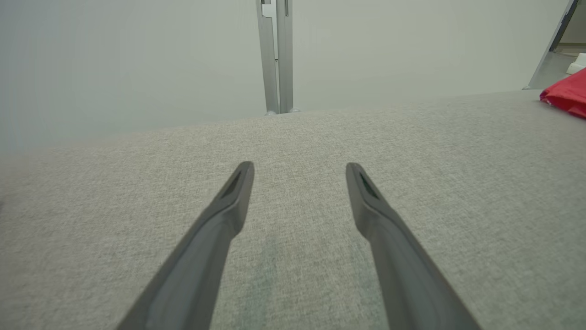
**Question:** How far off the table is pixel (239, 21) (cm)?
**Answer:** 9.3 cm

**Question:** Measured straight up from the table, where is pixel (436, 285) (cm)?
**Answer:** 5.7 cm

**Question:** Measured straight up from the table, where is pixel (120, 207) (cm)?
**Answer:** 0.0 cm

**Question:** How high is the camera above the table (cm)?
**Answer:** 11.5 cm

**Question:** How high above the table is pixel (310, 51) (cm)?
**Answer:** 2.0 cm

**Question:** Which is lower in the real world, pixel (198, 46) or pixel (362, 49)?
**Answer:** Pixel (362, 49)

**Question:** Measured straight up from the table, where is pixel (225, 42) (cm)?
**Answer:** 5.3 cm

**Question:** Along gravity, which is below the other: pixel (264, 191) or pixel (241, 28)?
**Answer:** Pixel (264, 191)

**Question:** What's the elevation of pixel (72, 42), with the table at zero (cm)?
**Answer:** 8.1 cm

